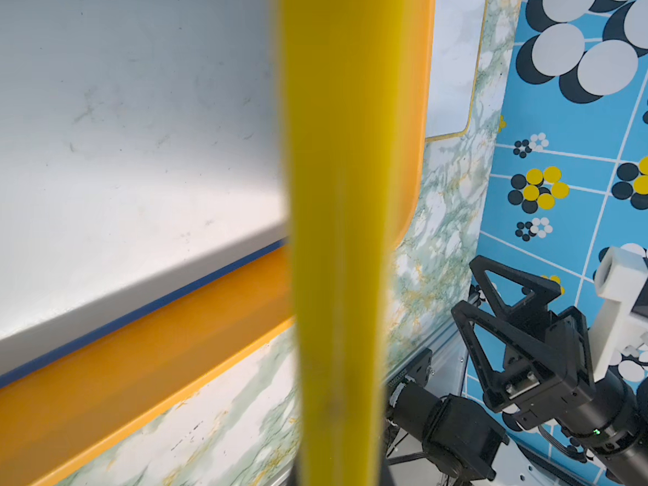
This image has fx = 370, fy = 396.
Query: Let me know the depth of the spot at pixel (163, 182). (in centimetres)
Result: Its depth is about 20.6 centimetres.
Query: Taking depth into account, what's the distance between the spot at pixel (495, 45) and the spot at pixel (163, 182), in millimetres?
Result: My estimate is 552 millimetres.
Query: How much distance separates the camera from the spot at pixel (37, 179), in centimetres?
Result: That's 16.3 centimetres.
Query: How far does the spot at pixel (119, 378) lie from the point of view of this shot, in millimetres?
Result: I'd say 195 millimetres.
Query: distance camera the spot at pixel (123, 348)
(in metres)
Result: 0.208 metres from the camera.
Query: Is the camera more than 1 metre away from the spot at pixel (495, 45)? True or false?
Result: false
